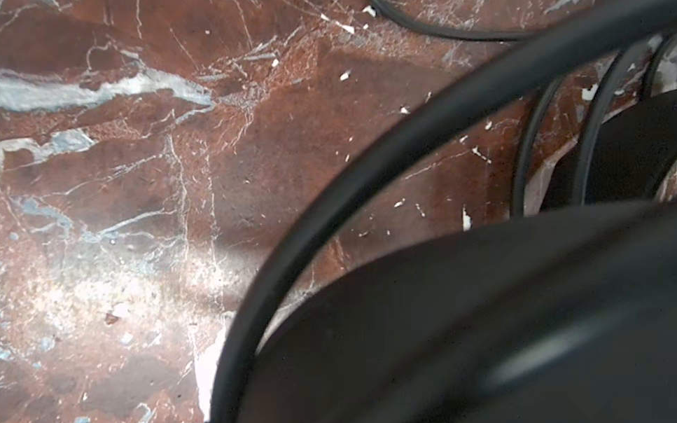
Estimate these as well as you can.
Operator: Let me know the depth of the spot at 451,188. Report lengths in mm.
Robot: 241
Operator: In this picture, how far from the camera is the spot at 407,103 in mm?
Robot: 215
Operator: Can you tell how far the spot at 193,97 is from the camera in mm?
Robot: 166
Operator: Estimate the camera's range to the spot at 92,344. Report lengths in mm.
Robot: 171
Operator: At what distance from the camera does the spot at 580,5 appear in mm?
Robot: 249
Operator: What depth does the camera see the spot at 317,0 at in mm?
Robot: 181
